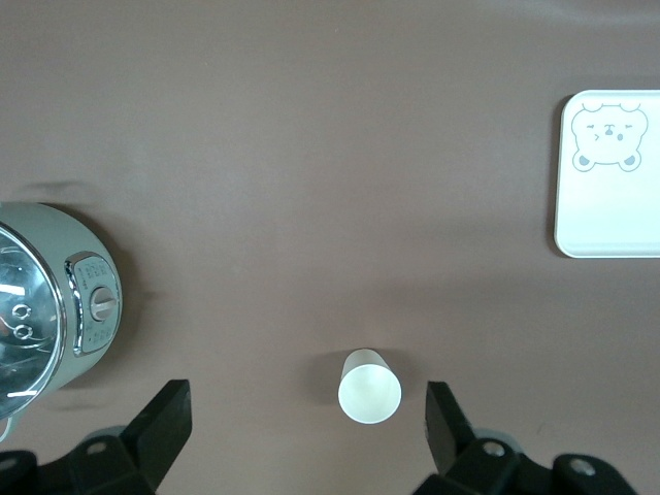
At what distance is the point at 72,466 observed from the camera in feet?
0.326

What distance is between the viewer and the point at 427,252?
55.3cm

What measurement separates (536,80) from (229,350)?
55.8 centimetres

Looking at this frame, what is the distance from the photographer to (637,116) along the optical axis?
530 mm

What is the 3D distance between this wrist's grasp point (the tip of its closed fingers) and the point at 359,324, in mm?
405

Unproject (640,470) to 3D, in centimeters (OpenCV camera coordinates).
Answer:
(45.7, 32.5, 59.1)

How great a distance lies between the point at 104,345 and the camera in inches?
20.09

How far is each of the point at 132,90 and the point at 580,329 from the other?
70.0 centimetres

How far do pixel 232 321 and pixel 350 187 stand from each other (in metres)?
0.249

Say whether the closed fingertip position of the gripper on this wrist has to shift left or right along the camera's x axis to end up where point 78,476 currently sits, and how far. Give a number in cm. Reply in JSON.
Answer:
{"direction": "left", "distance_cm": 5.0}

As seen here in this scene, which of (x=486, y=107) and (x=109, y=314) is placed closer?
(x=109, y=314)

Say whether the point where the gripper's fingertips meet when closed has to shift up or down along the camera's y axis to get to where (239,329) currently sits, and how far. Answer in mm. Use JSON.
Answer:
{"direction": "down", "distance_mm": 47}

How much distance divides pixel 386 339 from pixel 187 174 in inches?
14.06

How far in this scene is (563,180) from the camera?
1.766ft

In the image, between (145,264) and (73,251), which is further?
(145,264)

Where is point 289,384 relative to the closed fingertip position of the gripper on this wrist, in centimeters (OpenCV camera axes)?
(-5.3, 12.8, 41.0)

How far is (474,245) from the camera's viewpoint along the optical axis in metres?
0.552

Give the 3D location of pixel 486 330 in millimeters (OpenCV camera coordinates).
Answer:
(217, 111, 566)

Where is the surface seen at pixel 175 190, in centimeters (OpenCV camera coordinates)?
(-21.4, -8.4, 54.1)

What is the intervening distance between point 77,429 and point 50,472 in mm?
600

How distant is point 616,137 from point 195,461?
74.9cm

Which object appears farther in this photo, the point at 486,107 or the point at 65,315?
the point at 486,107

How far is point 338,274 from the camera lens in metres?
0.556

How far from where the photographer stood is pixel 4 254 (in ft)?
1.496

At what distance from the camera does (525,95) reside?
0.528 m

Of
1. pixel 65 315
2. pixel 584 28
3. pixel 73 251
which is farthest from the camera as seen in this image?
pixel 584 28

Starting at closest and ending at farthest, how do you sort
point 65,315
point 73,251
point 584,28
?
point 65,315
point 73,251
point 584,28
